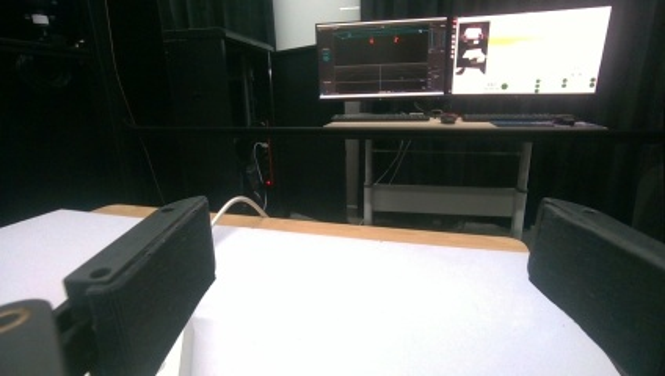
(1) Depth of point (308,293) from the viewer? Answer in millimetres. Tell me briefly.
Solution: In camera coordinates, point (308,293) has a depth of 360 mm.
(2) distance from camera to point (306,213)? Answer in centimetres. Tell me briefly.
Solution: Point (306,213) has a depth from the camera of 245.8 cm.
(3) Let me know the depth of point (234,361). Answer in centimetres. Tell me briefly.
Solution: Point (234,361) sits 26.8 cm from the camera.
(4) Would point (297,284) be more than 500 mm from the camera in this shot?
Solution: No
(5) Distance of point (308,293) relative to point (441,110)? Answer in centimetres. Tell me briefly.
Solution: The 3D distance between point (441,110) and point (308,293) comes to 166.0 cm.
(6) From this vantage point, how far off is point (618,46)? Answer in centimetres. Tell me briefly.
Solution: From where the picture was taken, point (618,46) is about 192.2 cm away.
